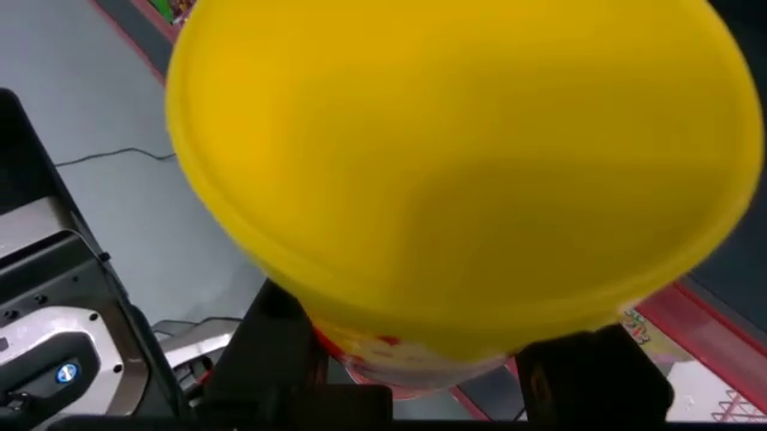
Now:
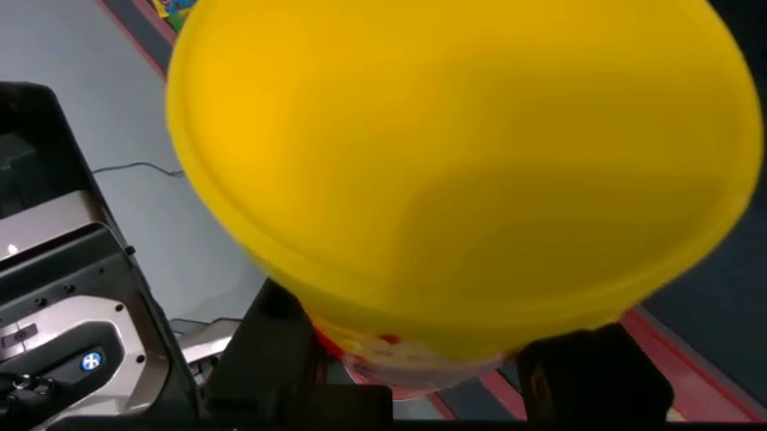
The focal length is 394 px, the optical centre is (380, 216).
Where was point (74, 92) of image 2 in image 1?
[59, 80]
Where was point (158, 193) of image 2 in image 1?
[150, 178]
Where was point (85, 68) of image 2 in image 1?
[68, 56]
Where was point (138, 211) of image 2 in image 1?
[130, 196]
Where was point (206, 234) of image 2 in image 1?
[200, 216]
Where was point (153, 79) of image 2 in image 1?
[139, 65]
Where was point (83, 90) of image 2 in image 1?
[67, 78]
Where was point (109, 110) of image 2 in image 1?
[95, 97]
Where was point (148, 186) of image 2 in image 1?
[139, 171]
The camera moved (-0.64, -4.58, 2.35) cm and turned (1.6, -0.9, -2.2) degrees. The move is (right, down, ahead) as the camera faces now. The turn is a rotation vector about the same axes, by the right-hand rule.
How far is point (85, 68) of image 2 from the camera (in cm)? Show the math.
Same point in image 1: (68, 56)
Lens distortion: small
Without the rotation = (68, 56) rotated by (-1.6, 0.9, 2.2) degrees = (87, 59)
Parallax in y = 59 - 68 = -9 px, too small to triangulate
Depth by eye ≈ 161.4 cm
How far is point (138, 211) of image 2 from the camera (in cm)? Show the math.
Same point in image 1: (130, 196)
Lens distortion: small
Without the rotation = (130, 196) rotated by (-1.6, 0.9, 2.2) degrees = (140, 198)
Parallax in y = 198 - 211 = -13 px
Pixels from centre = 198 - 216 = -18 px
Depth = (focal length * move down - pixels from centre * move ahead) / parallax = (394 * (-4.58) - (-18) * 2.35) / (-13) = (-1804.52 - (-42.3)) / (-13) = -1762.22 / (-13) = 135.6 cm
